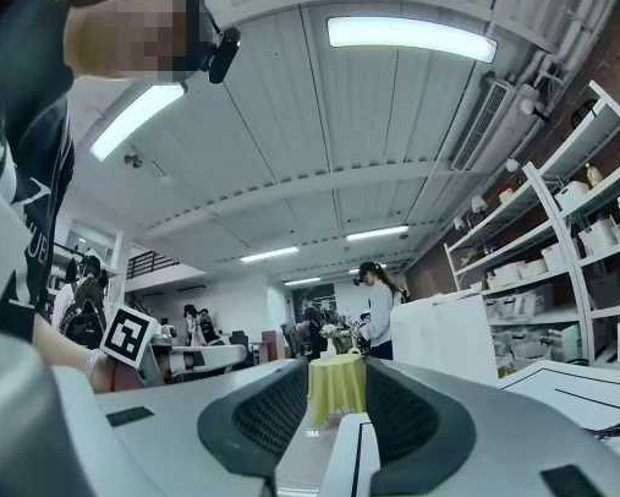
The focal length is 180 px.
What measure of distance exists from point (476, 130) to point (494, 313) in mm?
2265

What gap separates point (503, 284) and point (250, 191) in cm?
355.0

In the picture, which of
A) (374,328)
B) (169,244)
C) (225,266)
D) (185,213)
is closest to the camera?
(374,328)

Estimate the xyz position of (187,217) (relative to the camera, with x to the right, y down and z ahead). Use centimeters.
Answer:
(-205.0, -54.6, 287.1)

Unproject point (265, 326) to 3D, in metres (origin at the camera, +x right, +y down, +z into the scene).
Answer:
(-1.308, 2.209, 5.028)

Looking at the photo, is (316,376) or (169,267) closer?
(316,376)

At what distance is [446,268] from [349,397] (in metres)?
4.189

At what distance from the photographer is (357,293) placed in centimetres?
525.2

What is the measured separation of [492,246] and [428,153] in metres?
1.563

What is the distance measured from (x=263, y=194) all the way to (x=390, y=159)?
1.822m

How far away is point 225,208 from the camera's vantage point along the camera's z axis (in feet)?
8.810

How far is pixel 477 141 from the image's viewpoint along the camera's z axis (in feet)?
4.967

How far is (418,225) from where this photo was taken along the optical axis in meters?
4.036

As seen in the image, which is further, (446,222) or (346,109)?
(446,222)

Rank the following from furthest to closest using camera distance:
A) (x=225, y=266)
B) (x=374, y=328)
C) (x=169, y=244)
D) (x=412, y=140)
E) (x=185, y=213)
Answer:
(x=225, y=266) → (x=169, y=244) → (x=185, y=213) → (x=412, y=140) → (x=374, y=328)

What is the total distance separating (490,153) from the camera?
1578 millimetres

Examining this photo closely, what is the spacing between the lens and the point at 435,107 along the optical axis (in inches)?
58.75

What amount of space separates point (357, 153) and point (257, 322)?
4921mm

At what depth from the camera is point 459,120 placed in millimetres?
1502

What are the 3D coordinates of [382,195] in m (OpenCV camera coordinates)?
(1.227, -0.944, 3.007)

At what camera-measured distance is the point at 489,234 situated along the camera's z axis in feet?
6.882

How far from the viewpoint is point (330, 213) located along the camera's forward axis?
11.279 ft

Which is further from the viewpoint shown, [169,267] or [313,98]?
[169,267]
